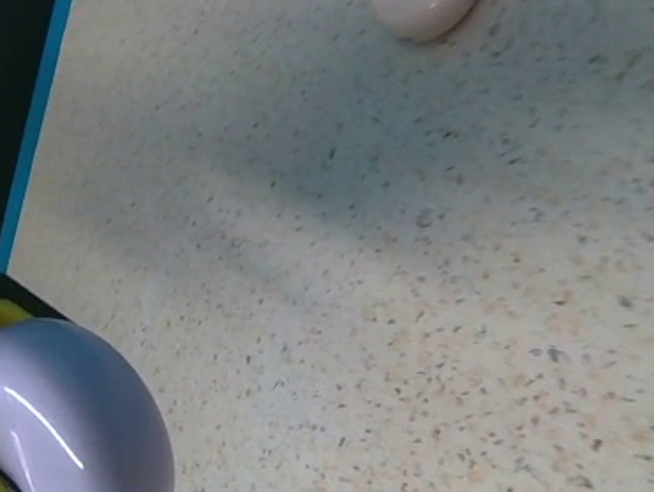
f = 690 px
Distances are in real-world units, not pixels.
The spot at pixel (610,397) lies at a distance from the spot at pixel (64,205) of about 44.5 cm.
From the lens, the spot at pixel (73,133) is about 54.5 cm away.
From the spot at pixel (575,265) to the spot at pixel (171,119) it is 28.1 cm.
Looking through the camera, the spot at pixel (610,397) is about 20.6 cm away.
